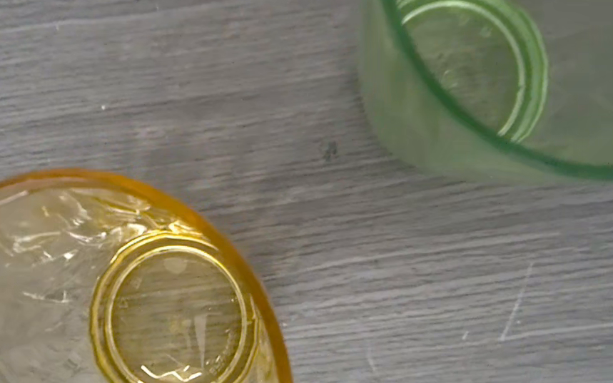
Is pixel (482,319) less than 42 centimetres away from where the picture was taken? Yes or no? yes
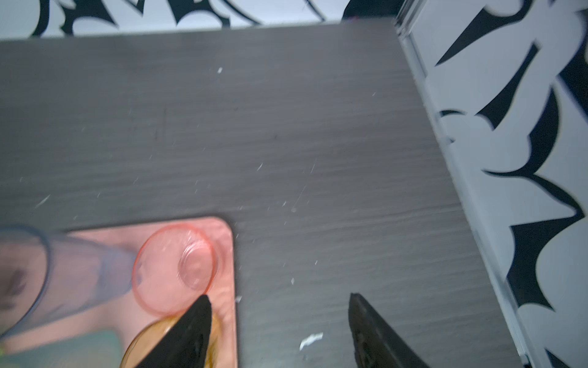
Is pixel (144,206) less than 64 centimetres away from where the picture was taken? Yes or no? yes
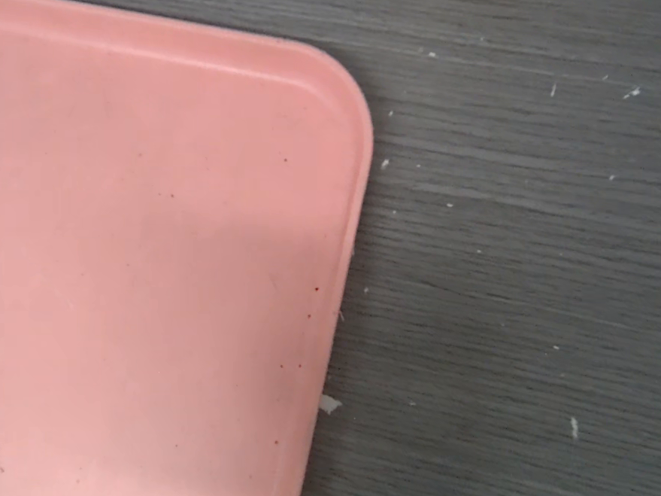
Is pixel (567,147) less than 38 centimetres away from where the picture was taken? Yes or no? yes
